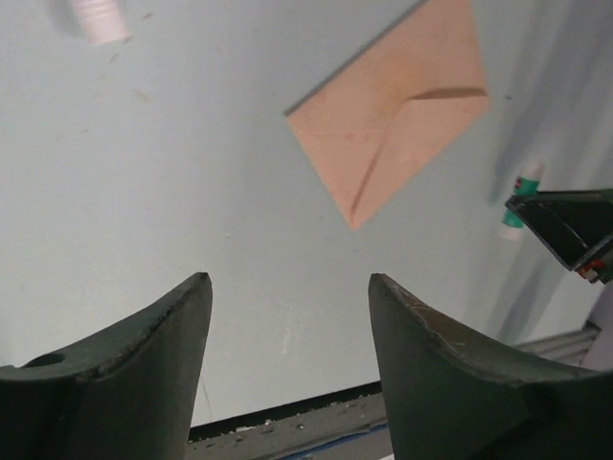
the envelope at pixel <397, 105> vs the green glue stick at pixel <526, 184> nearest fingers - The envelope.
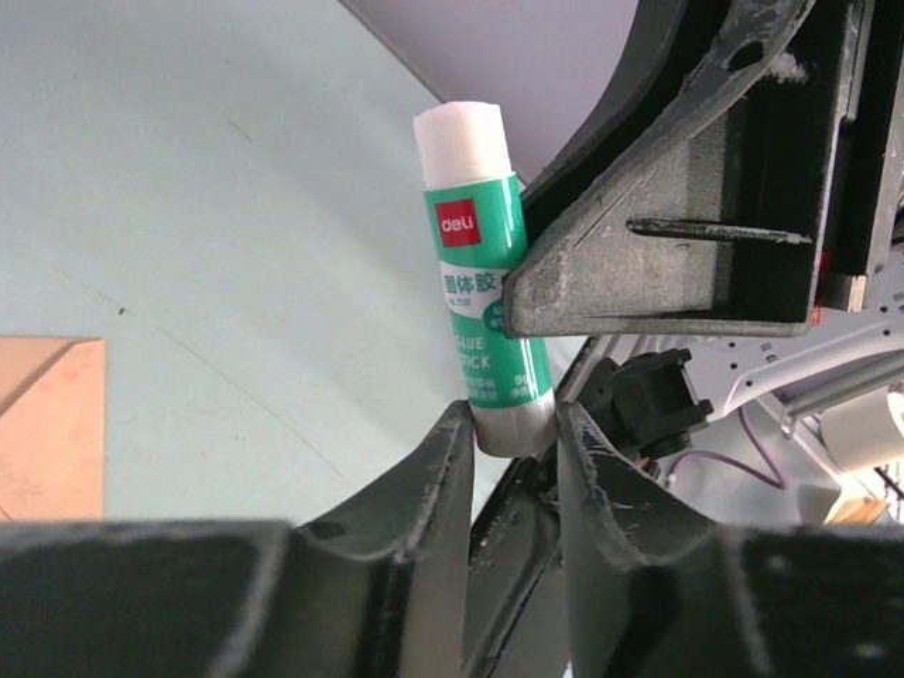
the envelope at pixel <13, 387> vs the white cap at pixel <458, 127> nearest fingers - The white cap.
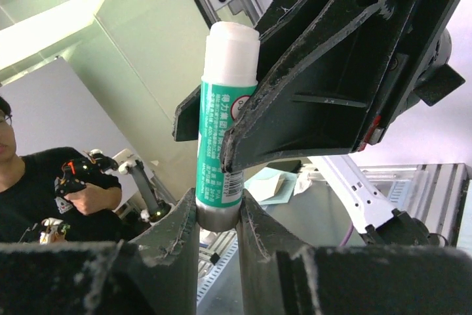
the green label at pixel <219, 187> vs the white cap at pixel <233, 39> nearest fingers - The green label.
